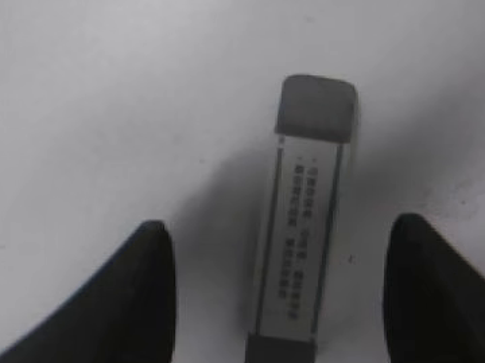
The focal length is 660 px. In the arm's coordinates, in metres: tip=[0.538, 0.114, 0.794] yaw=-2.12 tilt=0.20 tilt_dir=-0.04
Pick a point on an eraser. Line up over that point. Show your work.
Eraser: at (317, 113)
Going straight down, the gripper lands at: (288, 235)
Gap right in the picture: about 0.005 m
Gap up in the picture: about 0.026 m
Picture right, in the arm's axes = (cos(yaw), sin(yaw)) = (cos(-2.12), sin(-2.12)) = (-0.522, -0.853)
Picture up, in the arm's axes = (-sin(yaw), cos(yaw)) = (0.853, -0.522)
Move = gap right * picture right + gap up * picture up = 0.005 * (-0.522, -0.853) + 0.026 * (0.853, -0.522) = (0.020, -0.018) m
Goal = tip + move = (0.538, 0.114) + (0.020, -0.018) = (0.558, 0.096) m
Distance to move = sqrt(0.020^2 + (-0.018)^2) = 0.027 m
Lined up before moving (within 0.02 m)? 0.027 >= 0.02, so no
